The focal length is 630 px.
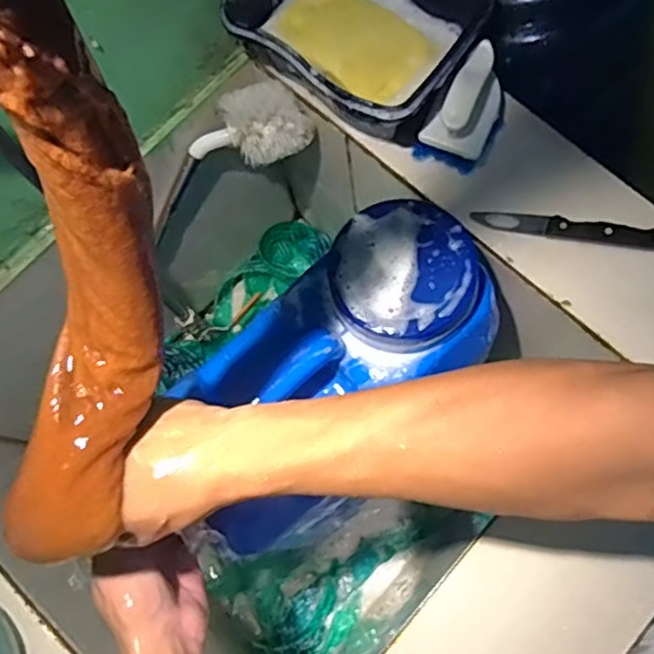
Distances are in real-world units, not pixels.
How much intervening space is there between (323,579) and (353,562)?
0.149ft

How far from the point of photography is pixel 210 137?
0.671 meters

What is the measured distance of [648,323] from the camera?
1.785 feet

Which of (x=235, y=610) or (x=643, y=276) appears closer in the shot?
(x=643, y=276)

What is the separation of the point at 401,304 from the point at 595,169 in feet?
0.827

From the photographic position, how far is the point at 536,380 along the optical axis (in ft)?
0.952

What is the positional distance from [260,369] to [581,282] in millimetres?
296

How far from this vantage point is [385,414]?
312mm

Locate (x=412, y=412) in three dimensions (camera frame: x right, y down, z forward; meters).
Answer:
(0.042, 0.043, 0.307)

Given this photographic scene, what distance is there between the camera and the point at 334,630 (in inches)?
32.18

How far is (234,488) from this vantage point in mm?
332

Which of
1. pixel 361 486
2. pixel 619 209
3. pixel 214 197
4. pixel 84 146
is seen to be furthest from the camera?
pixel 214 197

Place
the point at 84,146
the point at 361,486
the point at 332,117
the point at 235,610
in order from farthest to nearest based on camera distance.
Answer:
the point at 235,610
the point at 332,117
the point at 361,486
the point at 84,146

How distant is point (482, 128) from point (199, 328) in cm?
46.1

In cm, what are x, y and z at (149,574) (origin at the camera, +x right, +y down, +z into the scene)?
(-11.7, 16.4, 42.0)

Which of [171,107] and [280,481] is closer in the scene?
[280,481]

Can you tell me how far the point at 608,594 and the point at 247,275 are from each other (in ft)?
2.121

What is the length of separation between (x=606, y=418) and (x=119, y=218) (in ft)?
0.717

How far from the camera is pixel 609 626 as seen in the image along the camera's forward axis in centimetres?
48.1

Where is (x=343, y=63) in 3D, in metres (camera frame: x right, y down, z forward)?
(0.016, -0.238, 0.582)

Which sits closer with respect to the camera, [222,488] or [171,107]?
[222,488]

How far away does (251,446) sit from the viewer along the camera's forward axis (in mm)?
324

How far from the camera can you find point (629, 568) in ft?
1.578
